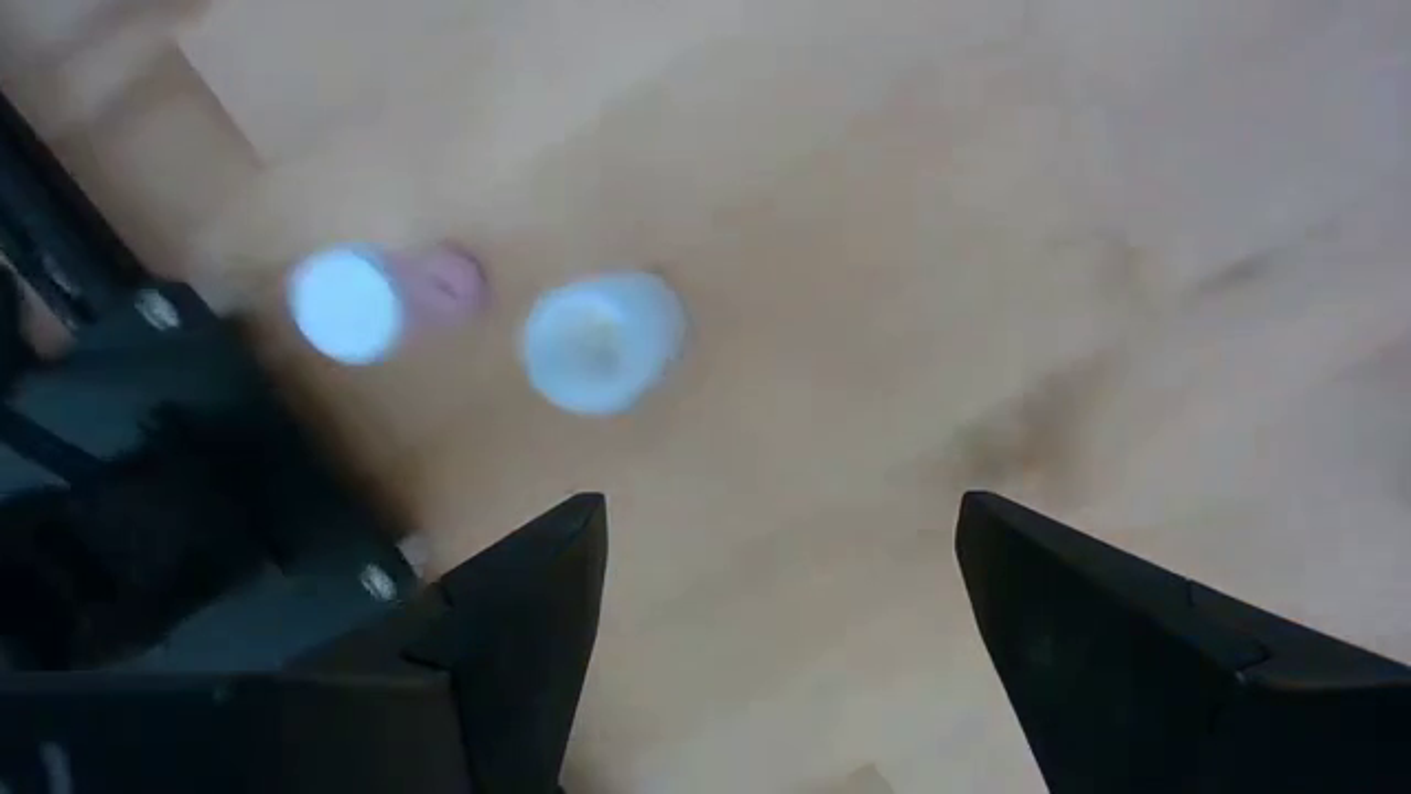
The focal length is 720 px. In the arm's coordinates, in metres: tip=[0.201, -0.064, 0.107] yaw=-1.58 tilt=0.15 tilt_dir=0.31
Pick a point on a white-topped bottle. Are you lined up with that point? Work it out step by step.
White-topped bottle: pixel (605, 327)
Going straight down, the gripper lands at: (763, 385)
Offset right in the picture ≈ -0.040 m
Offset up in the picture ≈ 0.024 m
Picture right, in the arm's axes = (cos(yaw), sin(yaw)) = (cos(-1.58), sin(-1.58)) = (-0.009, -1.000)
Picture up, in the arm's axes = (-sin(yaw), cos(yaw)) = (1.000, -0.009)
Move = offset right × picture right + offset up × picture up = -0.040 × (-0.009, -1.000) + 0.024 × (1.000, -0.009) = (0.024, 0.040) m
New position = tip + move = (0.201, -0.064) + (0.024, 0.040) = (0.225, -0.024) m
Length of the move = √(0.024² + 0.040²) = 0.047 m
Lined up (within 0.02 m)? 0.047 ≥ 0.02, so no
